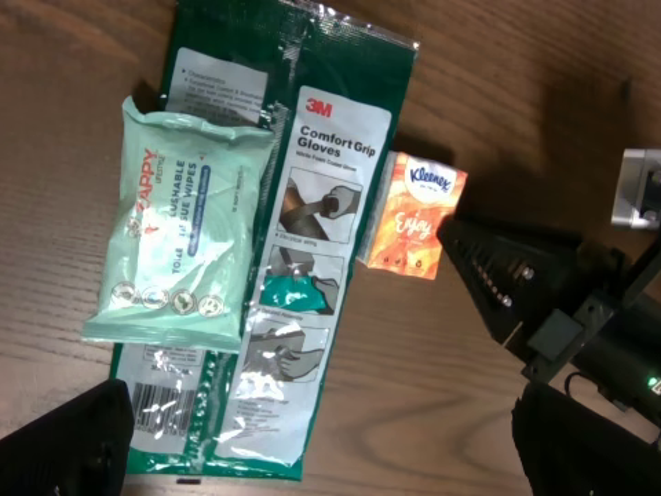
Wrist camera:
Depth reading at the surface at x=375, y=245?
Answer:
Approximately 10.8 inches.
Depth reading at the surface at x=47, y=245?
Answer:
Approximately 9.6 inches.
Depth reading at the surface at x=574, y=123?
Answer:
Approximately 13.1 inches.
